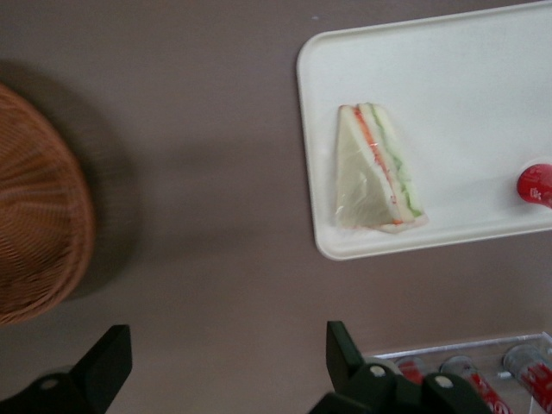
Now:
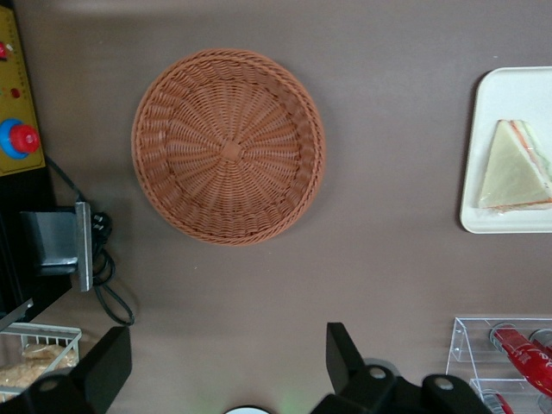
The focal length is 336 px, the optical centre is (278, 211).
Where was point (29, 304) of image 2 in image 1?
out of view
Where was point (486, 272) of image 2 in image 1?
[369, 303]
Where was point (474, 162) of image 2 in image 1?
[320, 167]
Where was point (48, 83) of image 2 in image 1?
out of view
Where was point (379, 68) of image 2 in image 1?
[154, 53]
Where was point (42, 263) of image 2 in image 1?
out of view
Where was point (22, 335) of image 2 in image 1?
out of view
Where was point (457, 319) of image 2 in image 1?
hidden
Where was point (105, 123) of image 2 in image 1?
out of view
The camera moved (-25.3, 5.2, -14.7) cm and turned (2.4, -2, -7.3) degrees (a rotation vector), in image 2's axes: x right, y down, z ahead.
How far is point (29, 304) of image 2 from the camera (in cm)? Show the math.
In image 1: out of view, so can't triangulate
Depth ≈ 52.8 cm
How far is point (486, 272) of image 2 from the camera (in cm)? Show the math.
In image 1: (369, 303)
Lens distortion: small
Without the rotation = (369, 303) rotated by (-2.4, 2, 7.3) degrees = (369, 331)
Parallax in x = 369 - 486 = -117 px
Pixels from centre = 369 - 278 = 91 px
Depth = (focal length × move right - pixels from centre × move ahead) / parallax = (336 × (-25.3) - 91 × (-14.7)) / (-117) = (-8500.8 - (-1337.7)) / (-117) = -7163.1 / (-117) = 61.2 cm
